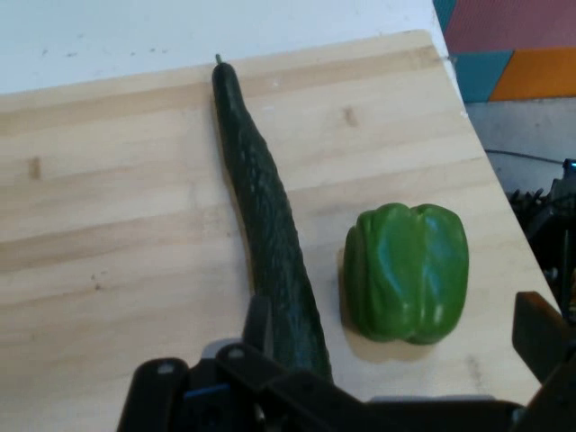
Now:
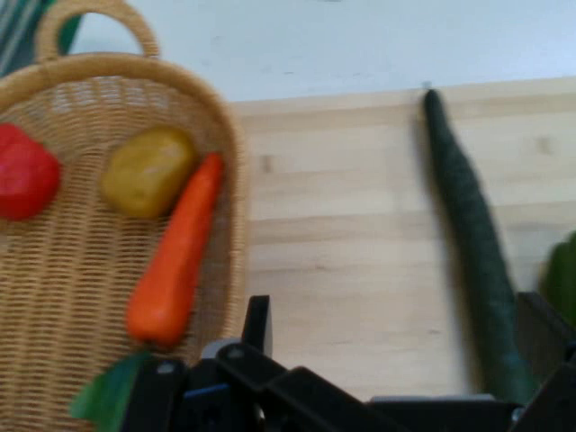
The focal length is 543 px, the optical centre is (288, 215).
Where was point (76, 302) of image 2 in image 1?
out of view
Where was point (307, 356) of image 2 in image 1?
[82, 399]
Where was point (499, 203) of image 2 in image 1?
[298, 187]
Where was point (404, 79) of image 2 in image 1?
[203, 54]
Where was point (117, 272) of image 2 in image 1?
out of view
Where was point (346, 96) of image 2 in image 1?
[132, 79]
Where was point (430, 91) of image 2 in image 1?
[221, 65]
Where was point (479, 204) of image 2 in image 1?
[269, 192]
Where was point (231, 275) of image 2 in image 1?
out of view
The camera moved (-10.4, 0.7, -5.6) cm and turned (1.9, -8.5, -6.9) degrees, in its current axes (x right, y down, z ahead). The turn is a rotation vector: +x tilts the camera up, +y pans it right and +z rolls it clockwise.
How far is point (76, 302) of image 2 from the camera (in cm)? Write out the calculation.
In image 1: out of view, so can't triangulate
Estimated depth: about 42.9 cm
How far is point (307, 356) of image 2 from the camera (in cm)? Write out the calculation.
In image 1: (82, 399)
Lens distortion: small
Corrected for the turn = (82, 399) rotated by (-1.9, 8.5, 6.9) degrees = (147, 390)
Shift in x = 147 - 307 = -160 px
Pixels from centre = 147 - 288 = -141 px
Depth = (focal length * move right - pixels from centre * move ahead) / shift = (543 * (-10.4) - (-141) * (-5.6)) / (-160) = (-5647.2 - 789.6) / (-160) = -6436.8 / (-160) = 40.2 cm
